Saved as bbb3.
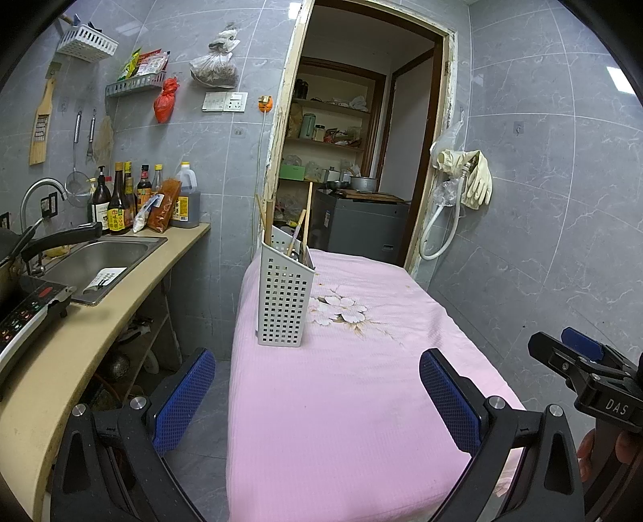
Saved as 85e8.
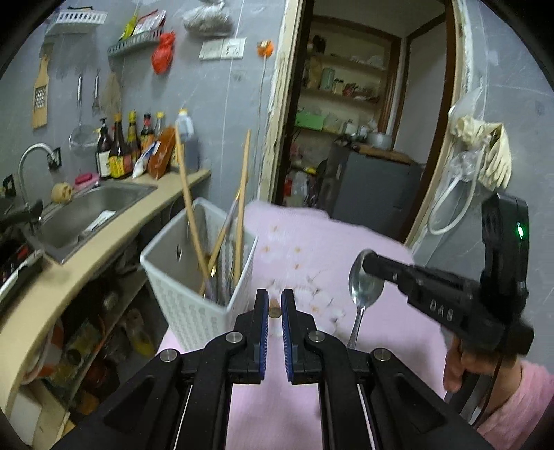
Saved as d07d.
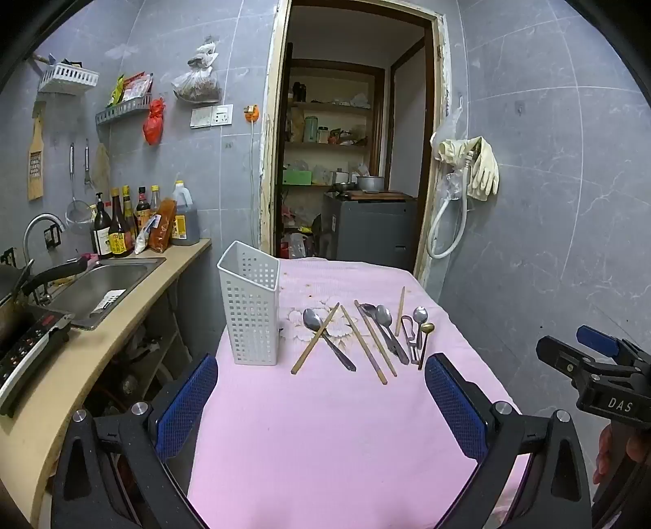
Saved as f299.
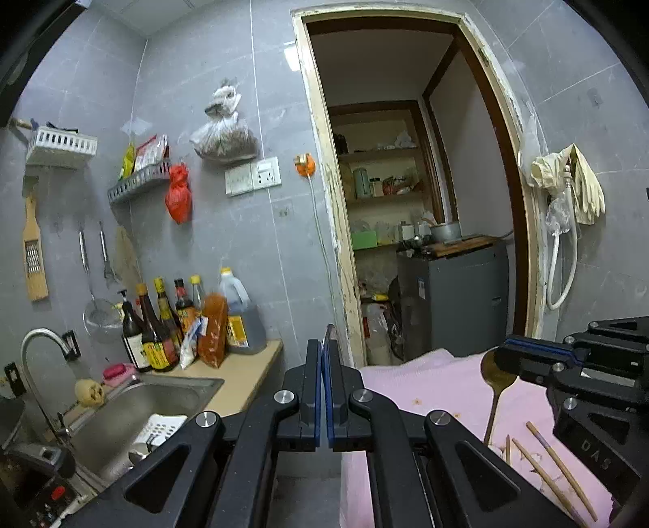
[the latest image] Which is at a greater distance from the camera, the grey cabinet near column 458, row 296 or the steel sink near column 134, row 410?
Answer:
The grey cabinet, it's more distant.
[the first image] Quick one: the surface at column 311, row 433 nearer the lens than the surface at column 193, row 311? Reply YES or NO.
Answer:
YES
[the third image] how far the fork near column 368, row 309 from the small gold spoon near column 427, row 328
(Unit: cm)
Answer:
That's roughly 13.4 centimetres.
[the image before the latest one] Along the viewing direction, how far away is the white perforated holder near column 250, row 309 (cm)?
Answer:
Close to 32.9 centimetres.
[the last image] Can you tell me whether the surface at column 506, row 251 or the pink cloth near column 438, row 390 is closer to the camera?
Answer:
The pink cloth near column 438, row 390 is closest.
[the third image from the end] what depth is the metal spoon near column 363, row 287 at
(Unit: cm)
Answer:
Roughly 19.7 centimetres from the viewpoint.
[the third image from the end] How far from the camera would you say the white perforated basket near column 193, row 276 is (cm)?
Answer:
Estimated at 24.9 centimetres.
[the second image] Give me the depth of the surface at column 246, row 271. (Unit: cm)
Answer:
I'd say 20.3 centimetres.
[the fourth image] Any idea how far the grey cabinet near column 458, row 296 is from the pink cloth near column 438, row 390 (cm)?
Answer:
Around 79.8 centimetres.
